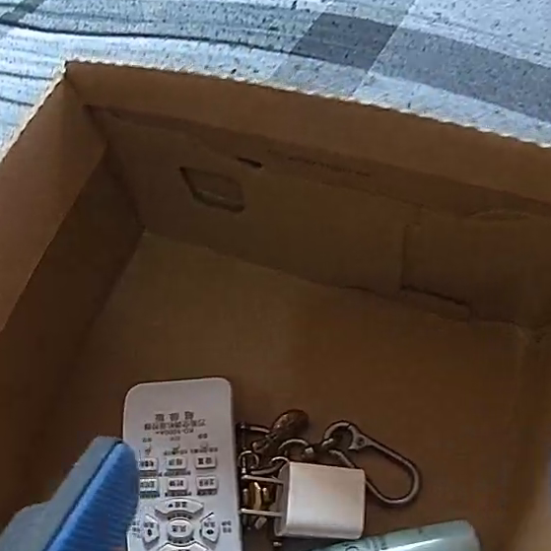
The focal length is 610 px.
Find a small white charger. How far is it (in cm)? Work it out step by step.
Location: (319, 500)
Endpoints: (278, 498), (365, 504)
Size in pixels = sqrt((365 - 278)^2 + (504 - 498)^2) = 87 px
Physical size: about 3.2 cm
Depth = focal length * physical size / size in pixels = 610 * 3.2 / 87 = 22.4 cm
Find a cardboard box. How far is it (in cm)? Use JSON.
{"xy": [429, 282], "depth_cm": 26.1}
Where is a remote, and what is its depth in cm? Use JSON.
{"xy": [182, 544], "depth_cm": 21.2}
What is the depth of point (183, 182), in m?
0.259
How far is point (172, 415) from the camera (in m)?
0.234
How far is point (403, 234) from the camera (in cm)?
23.7
